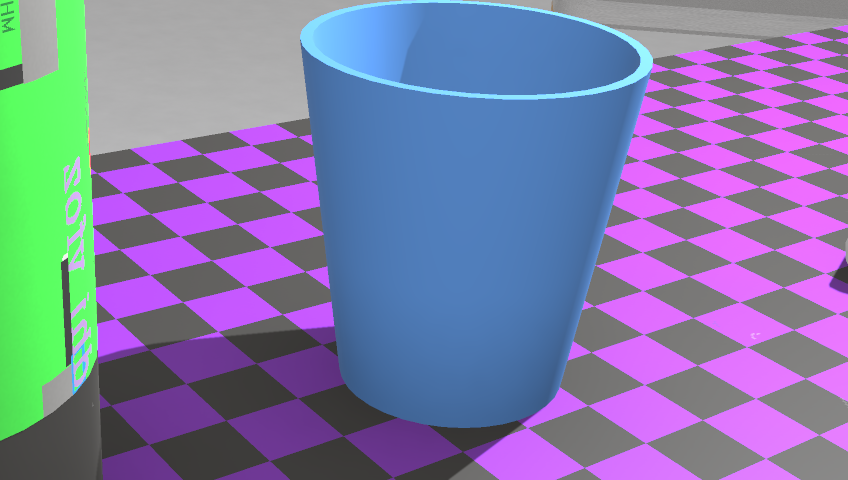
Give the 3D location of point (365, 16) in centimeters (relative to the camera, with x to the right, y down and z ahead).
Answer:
(-1.6, -5.9, 35.6)

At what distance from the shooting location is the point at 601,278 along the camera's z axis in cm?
42.6

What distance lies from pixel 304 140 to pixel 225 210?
0.08 metres

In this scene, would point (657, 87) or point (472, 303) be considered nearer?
point (472, 303)

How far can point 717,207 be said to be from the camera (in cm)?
48.8

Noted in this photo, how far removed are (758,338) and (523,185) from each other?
12.6cm

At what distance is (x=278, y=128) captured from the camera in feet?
1.76

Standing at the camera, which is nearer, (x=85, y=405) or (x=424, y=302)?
(x=85, y=405)

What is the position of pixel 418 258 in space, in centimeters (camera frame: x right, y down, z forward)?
(-0.1, 0.4, 31.5)

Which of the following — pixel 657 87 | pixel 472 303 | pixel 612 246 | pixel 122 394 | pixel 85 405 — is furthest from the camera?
pixel 657 87

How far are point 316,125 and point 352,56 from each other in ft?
0.13

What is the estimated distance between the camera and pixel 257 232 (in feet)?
1.45

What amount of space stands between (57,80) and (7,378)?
0.182 feet

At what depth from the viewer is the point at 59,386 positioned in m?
0.26

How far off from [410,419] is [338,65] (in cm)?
9.4

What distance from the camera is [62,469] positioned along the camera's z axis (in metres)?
0.27

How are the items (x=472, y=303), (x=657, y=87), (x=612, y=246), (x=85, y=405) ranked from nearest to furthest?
(x=85, y=405) < (x=472, y=303) < (x=612, y=246) < (x=657, y=87)

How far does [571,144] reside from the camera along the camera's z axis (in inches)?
11.93

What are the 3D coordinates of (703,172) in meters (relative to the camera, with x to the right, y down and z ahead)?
(0.109, -0.026, 0.521)

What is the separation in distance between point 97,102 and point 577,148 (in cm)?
226.2

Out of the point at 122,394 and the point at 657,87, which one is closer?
the point at 122,394

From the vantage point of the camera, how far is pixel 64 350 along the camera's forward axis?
26.0cm

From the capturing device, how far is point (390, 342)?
33.1cm
